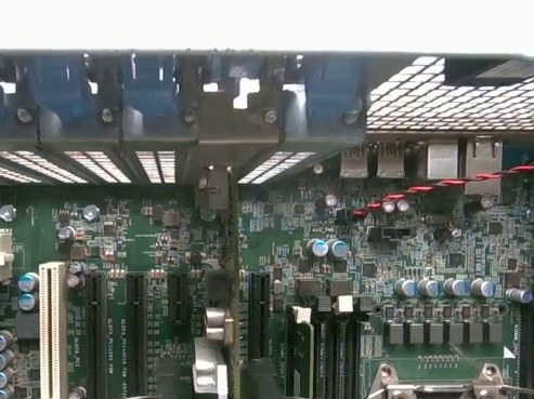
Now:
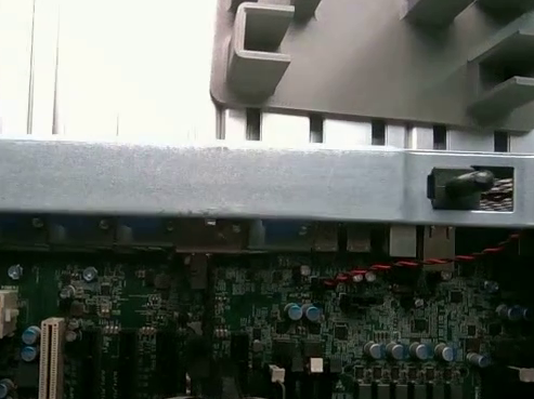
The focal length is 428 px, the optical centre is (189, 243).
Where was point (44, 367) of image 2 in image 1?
[45, 314]
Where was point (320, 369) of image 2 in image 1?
[349, 308]
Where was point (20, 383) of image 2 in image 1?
[19, 334]
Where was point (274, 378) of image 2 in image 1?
[300, 320]
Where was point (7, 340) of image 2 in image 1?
[2, 287]
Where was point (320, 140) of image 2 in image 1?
hidden
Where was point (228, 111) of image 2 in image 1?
hidden
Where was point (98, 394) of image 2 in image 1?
[105, 344]
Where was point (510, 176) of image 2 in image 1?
out of view
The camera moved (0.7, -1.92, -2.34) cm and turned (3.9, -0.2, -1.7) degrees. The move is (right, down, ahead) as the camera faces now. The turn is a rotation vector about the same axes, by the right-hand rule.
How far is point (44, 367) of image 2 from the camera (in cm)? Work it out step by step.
Match in image 1: (45, 314)
Lens distortion: small
Without the rotation = (45, 314) rotated by (-3.9, 0.2, 1.7) degrees = (42, 340)
Parallax in y = 340 - 367 = -27 px
Pixels from centre = 340 - 243 = 97 px
Depth = (focal length * move down - pixels from centre * move ahead) / parallax = (428 * (-1.92) - 97 * (-2.34)) / (-27) = (-821.76 - (-226.98)) / (-27) = -594.78 / (-27) = 22.0 cm
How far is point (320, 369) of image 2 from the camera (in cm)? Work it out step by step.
Match in image 1: (349, 308)
Lens distortion: small
Without the rotation = (349, 308) rotated by (-3.9, 0.2, 1.7) degrees = (350, 343)
Parallax in x = 350 - 320 = 30 px
Pixels from centre = 350 - 189 = 161 px
Depth = (focal length * move right - pixels from centre * move ahead) / parallax = (428 * 0.7 - 161 * (-2.34)) / 30 = (299.6 - (-376.74)) / 30 = 676.34 / 30 = 22.5 cm
